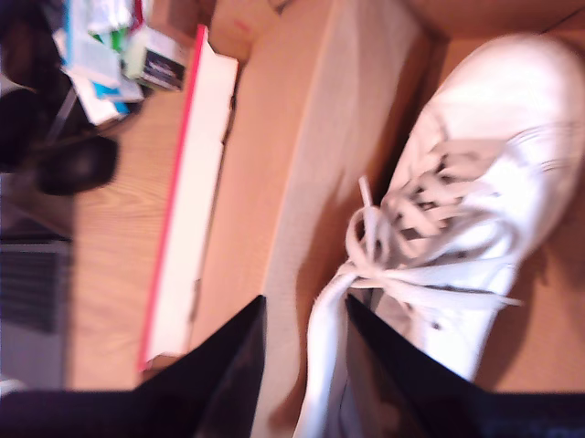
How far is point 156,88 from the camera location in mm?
479

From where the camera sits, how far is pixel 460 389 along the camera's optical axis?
0.256 ft

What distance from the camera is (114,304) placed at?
49.7cm

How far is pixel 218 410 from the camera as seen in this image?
81 millimetres

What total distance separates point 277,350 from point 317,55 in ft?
0.56

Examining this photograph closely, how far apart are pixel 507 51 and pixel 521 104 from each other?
0.03 meters

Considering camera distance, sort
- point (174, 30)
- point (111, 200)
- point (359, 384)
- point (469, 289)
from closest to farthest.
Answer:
1. point (359, 384)
2. point (469, 289)
3. point (174, 30)
4. point (111, 200)

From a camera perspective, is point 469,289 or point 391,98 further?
point 391,98

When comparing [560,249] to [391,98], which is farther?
[391,98]

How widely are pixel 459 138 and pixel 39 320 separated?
2.012 ft

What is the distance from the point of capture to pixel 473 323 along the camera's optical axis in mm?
212

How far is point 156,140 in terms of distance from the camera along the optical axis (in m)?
0.48

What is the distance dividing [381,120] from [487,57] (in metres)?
0.07

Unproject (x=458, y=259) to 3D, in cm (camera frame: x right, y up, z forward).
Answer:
(7.8, -2.0, 20.3)

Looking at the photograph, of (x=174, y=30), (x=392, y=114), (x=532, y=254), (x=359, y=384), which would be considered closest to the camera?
(x=359, y=384)

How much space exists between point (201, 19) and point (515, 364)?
1.375 feet

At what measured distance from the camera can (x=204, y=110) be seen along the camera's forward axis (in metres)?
0.39

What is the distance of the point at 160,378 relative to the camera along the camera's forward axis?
0.08m

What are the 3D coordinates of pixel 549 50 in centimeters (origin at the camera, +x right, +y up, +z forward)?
(12.5, 8.4, 20.7)

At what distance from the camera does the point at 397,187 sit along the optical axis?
24.9 centimetres

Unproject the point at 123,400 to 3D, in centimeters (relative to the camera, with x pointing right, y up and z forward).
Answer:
(-2.3, -2.4, 5.6)

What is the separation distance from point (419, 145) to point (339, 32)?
7.8 cm
